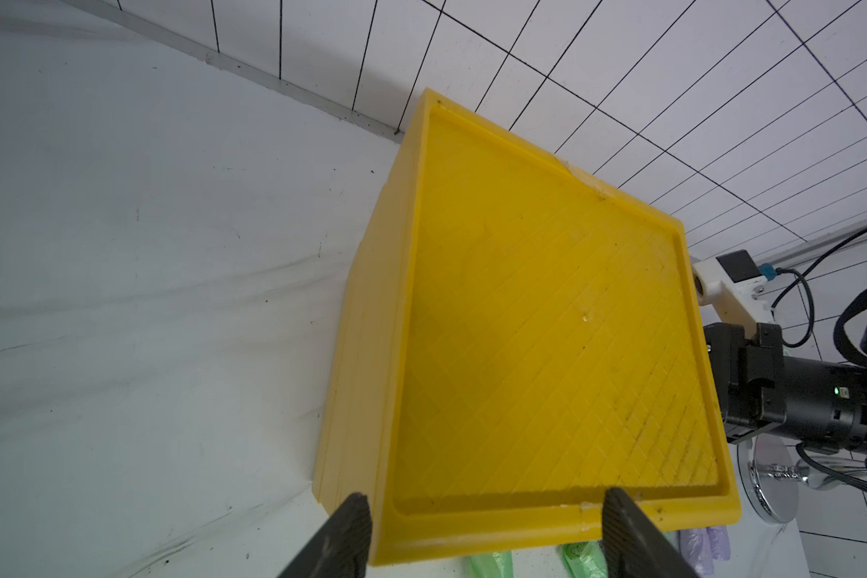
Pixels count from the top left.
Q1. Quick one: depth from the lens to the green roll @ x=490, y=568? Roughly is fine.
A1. 300 mm

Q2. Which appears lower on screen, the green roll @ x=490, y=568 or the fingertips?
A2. the green roll @ x=490, y=568

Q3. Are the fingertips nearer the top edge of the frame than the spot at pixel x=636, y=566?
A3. yes

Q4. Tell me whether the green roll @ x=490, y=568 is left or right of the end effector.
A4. right

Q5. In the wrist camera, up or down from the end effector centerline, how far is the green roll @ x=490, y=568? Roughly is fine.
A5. down: 237 mm

